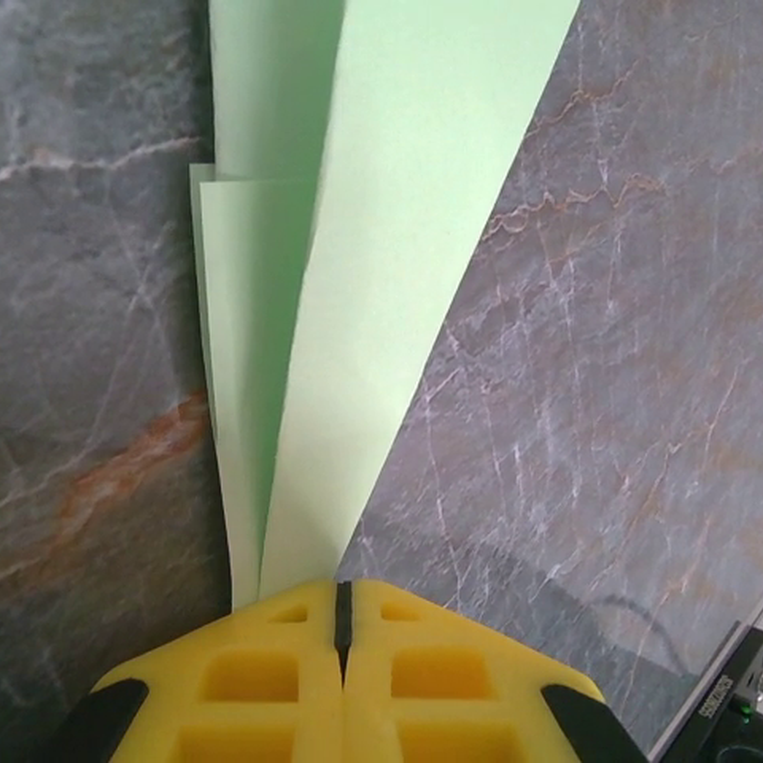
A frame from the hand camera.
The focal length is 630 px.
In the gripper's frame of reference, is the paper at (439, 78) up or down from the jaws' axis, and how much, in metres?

It's 0.072 m up.

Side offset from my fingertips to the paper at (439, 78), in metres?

Just about 0.012 m to the right.

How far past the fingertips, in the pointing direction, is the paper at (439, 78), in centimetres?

Estimated 1.7 cm.

